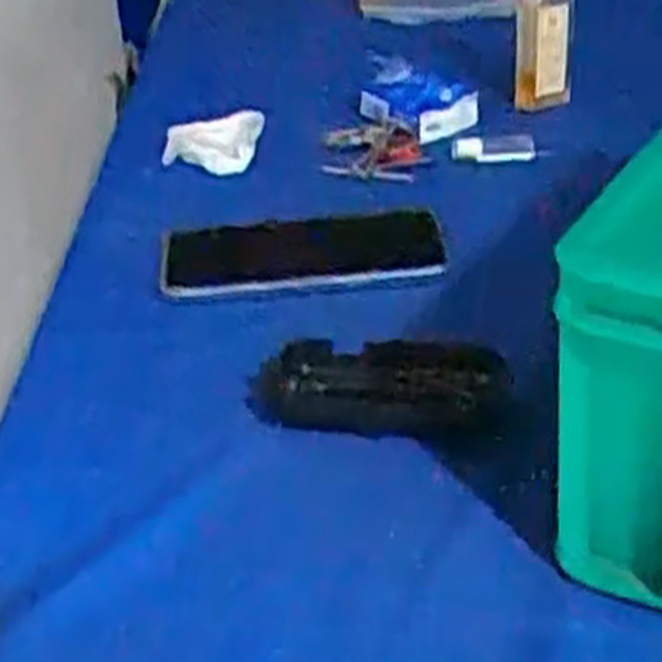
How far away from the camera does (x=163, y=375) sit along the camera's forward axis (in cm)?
61.6

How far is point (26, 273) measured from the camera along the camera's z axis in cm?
119.5

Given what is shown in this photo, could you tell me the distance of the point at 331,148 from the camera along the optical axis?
814mm

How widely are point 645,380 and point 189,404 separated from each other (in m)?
0.265

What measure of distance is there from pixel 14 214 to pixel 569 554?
0.785 metres

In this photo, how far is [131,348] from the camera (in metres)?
0.624

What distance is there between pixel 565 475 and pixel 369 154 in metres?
0.401

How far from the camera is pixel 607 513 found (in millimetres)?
454

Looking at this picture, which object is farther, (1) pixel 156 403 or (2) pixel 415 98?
(2) pixel 415 98

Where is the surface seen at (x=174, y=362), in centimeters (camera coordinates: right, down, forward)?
(-8.0, 1.6, 62.0)

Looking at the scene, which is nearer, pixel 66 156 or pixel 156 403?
pixel 156 403

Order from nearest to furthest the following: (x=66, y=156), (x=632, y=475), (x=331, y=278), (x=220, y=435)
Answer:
1. (x=632, y=475)
2. (x=220, y=435)
3. (x=331, y=278)
4. (x=66, y=156)

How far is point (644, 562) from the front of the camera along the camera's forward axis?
0.456m

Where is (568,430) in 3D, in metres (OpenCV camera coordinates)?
(0.088, 0.037, 0.439)

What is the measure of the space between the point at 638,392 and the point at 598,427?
25 mm

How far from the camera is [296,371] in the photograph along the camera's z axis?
23.32 inches

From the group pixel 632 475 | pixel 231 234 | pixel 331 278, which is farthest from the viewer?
pixel 231 234

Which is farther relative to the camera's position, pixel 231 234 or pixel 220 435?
pixel 231 234

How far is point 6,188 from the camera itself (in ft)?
3.602

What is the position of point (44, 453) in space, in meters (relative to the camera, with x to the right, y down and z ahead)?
(-0.147, 0.063, 0.620)

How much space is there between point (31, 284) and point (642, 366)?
0.885 metres

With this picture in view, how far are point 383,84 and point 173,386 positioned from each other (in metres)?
0.324

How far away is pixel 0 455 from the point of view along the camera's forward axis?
629 mm
